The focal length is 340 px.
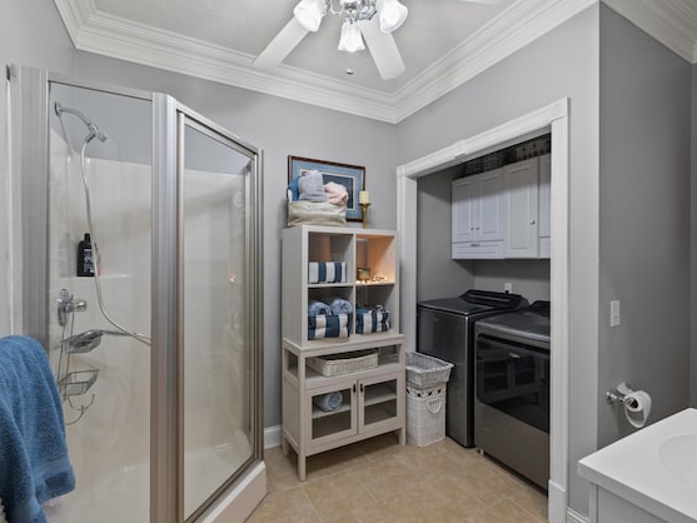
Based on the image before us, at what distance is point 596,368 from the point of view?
147cm

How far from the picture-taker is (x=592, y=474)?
960 millimetres

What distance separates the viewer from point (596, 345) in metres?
1.47

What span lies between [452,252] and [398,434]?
1.58m

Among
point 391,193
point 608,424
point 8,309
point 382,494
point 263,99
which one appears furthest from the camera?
point 391,193

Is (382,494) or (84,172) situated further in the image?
(382,494)

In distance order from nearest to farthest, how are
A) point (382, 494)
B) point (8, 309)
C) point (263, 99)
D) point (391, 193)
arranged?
point (8, 309), point (382, 494), point (263, 99), point (391, 193)

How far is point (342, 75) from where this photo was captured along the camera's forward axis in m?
2.42

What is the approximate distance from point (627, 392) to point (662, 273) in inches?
27.5

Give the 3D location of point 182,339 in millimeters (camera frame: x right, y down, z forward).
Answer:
(-669, 315, 1388)

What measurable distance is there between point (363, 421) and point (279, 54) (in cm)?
215

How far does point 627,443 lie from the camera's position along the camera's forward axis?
1078mm

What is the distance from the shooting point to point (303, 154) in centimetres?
251

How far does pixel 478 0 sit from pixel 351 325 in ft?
5.82

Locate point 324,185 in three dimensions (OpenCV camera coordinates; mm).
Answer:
(-165, -537, 2420)

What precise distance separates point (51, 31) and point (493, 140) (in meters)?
2.20

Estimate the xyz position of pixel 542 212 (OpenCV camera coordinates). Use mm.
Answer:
(1345, -343, 2326)

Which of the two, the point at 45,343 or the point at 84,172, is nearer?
the point at 45,343

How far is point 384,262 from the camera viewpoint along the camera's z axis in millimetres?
2537

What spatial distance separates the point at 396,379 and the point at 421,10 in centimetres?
220

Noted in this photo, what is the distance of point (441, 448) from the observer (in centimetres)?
234

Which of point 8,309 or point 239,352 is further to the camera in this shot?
point 239,352

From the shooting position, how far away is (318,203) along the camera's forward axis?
2252mm
